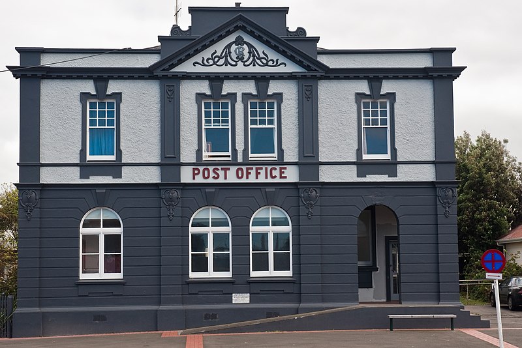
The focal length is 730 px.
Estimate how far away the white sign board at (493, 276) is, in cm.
1578.9
